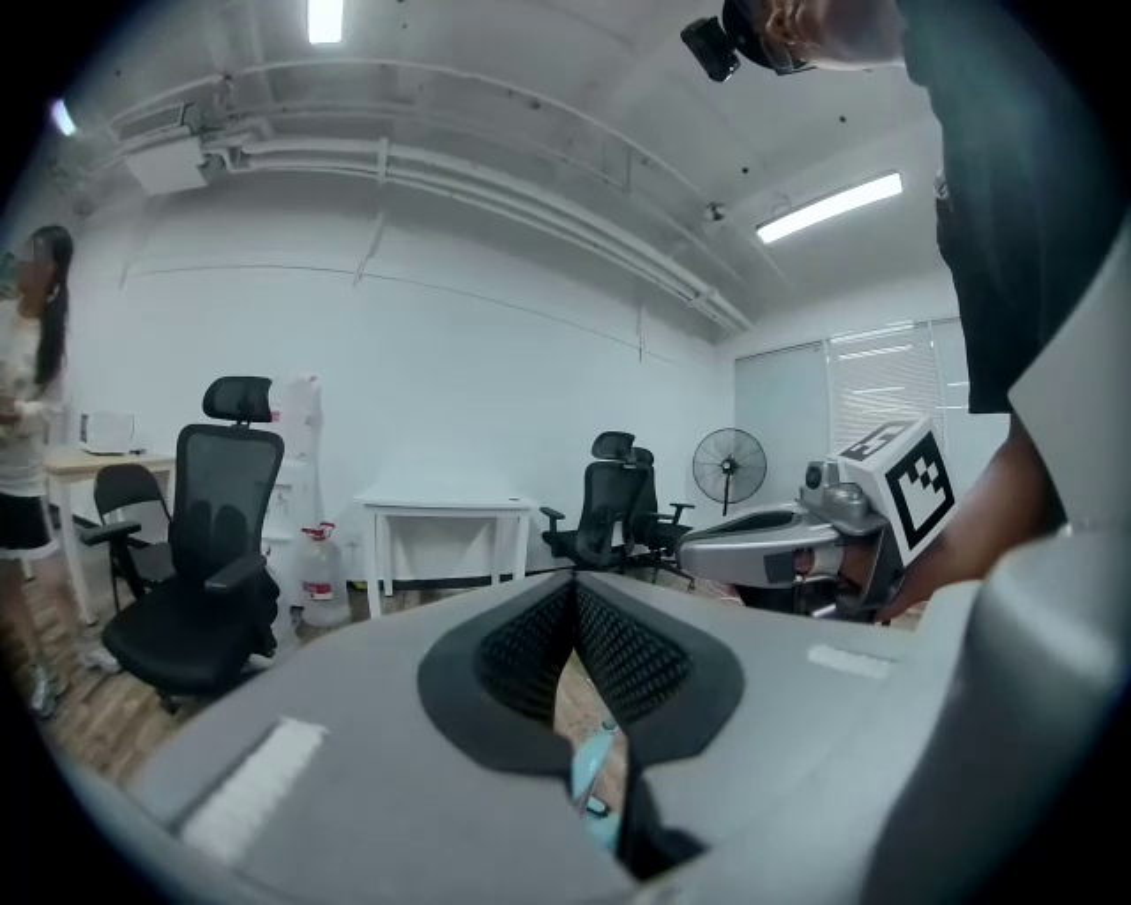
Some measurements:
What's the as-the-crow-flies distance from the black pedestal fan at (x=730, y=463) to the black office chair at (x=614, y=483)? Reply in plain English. Around 60.1 inches, point to point.
